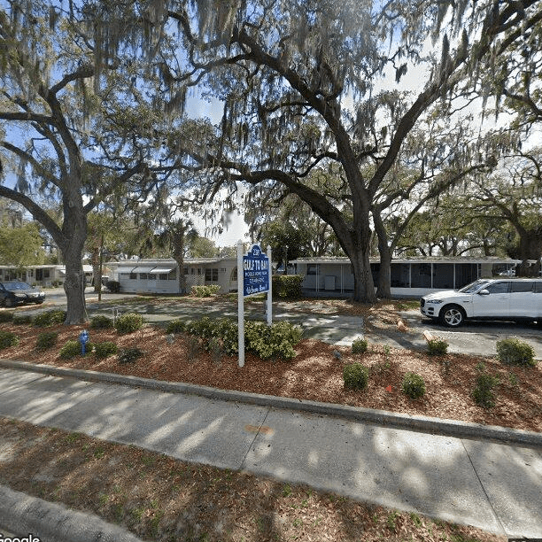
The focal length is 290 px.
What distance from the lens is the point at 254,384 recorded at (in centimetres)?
478

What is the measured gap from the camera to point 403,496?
2.59m

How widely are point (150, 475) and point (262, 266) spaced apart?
3.99 metres

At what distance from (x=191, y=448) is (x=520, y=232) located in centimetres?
2723

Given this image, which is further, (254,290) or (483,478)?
(254,290)

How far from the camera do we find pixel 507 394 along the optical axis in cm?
433

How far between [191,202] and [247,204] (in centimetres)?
439

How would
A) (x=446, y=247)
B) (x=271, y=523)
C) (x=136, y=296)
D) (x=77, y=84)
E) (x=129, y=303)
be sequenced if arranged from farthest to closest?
(x=446, y=247), (x=136, y=296), (x=129, y=303), (x=77, y=84), (x=271, y=523)

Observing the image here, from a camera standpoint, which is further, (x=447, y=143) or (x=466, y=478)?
(x=447, y=143)

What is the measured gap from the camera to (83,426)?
3.79 metres

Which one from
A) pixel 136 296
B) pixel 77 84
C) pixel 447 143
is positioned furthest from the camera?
pixel 136 296

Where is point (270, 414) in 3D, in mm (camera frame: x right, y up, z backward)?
(-8, -2036, -4095)

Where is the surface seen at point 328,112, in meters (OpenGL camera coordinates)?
(2.33, 6.46, -11.62)

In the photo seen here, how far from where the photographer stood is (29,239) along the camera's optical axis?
22.9 meters

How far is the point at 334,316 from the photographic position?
11520 millimetres

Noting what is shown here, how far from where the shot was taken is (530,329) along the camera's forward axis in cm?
906

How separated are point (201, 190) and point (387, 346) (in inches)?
529

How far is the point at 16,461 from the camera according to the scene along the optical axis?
3.07m

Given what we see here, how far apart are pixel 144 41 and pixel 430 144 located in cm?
1373

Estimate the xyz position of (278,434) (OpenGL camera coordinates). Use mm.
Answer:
(92, -2029, -3574)

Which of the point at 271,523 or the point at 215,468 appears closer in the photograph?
the point at 271,523

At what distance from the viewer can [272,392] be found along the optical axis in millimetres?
4527

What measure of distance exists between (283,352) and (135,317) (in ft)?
16.1
